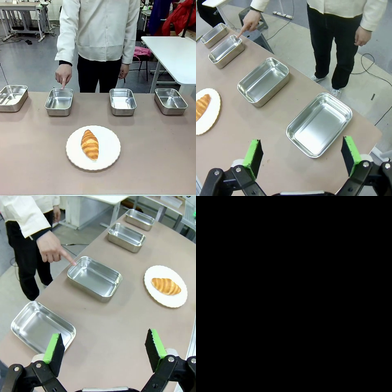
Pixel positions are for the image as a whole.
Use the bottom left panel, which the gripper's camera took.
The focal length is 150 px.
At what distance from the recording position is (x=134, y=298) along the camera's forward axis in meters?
0.569

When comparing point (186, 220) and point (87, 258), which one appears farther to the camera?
point (186, 220)

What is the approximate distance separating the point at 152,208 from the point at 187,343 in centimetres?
336.5

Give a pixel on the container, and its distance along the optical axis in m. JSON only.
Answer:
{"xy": [94, 278], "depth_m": 0.595}

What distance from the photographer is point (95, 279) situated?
1.936 ft

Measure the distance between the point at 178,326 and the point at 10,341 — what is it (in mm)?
629

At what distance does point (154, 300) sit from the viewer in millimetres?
576

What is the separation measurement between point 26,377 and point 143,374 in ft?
1.445

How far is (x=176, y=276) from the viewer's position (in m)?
0.654

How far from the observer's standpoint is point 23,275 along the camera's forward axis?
105.3 centimetres

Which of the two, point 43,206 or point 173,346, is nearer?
point 173,346

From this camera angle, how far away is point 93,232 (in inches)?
85.40

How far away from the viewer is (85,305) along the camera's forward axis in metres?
0.526

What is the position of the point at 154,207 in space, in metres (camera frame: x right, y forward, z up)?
(1.316, 2.839, 2.000)

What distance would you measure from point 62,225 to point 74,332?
7.322ft

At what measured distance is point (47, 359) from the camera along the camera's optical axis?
10.3cm

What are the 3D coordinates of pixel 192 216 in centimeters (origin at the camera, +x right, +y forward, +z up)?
(126.8, 150.4, 104.3)

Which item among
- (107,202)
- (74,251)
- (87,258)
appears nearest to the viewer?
(87,258)
